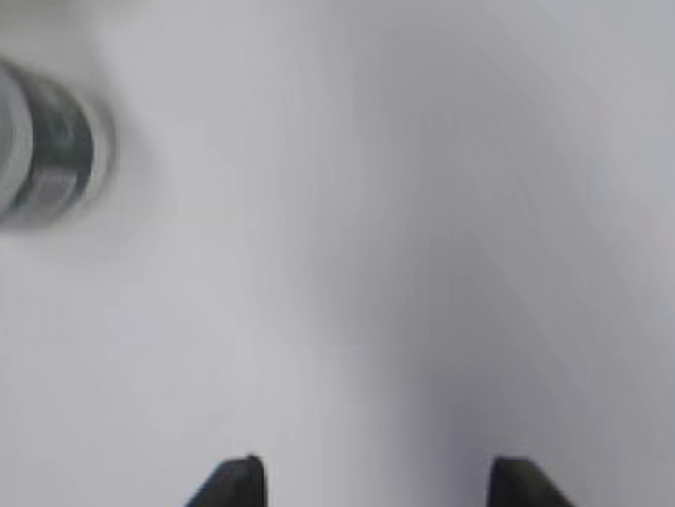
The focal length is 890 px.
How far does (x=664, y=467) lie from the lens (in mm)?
326

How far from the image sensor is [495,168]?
32.1 cm

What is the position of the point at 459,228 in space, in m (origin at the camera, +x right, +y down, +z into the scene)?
(0.044, -0.009, 0.322)

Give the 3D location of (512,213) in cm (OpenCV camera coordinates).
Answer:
(6.3, -1.4, 32.2)

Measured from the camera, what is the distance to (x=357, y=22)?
319 millimetres

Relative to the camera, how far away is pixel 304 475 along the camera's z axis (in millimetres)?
330

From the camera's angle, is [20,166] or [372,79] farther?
[372,79]

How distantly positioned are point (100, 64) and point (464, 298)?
155mm

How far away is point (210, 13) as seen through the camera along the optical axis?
1.053 ft

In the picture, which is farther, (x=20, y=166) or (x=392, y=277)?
(x=392, y=277)

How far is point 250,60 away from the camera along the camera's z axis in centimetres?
32.1

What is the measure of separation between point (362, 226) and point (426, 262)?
1.05 inches

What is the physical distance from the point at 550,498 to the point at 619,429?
0.241 meters

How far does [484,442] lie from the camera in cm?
32.7

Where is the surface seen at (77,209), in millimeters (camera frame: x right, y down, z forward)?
(-91, -15, 318)

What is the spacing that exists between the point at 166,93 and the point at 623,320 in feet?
0.602

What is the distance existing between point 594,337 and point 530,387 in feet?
0.097

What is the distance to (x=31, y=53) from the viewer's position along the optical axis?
32.3cm

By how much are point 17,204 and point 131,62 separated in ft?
0.289

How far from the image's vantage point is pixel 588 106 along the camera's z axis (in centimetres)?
31.9
